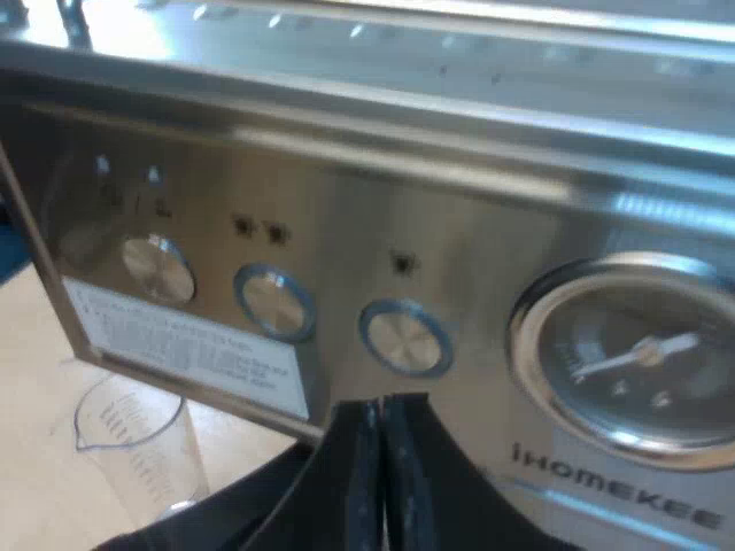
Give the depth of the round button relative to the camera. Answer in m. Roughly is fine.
0.14
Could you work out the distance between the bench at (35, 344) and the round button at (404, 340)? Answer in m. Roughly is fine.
0.48
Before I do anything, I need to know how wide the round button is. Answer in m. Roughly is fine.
0.02
